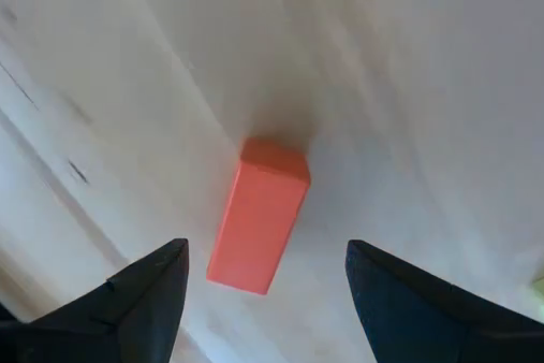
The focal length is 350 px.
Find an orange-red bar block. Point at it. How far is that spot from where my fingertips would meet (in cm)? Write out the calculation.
Where the fingertips would meet: pixel (274, 257), depth ≈ 11.0 cm
Orange-red bar block: pixel (260, 215), depth ≈ 14.2 cm
Ahead = object depth − fingertip depth = 14.2 − 11.0 = 3.2 cm
Right of the fingertips ≈ -0.3 cm
Down from the fingertips ≈ -1.1 cm
Straight-line distance = √(ahead² + right² + down²) = √(3.2² + (-0.3)² + (-1.1)²) = 3.4 cm
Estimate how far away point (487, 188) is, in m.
0.160
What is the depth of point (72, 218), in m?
0.187
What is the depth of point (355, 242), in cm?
10.5
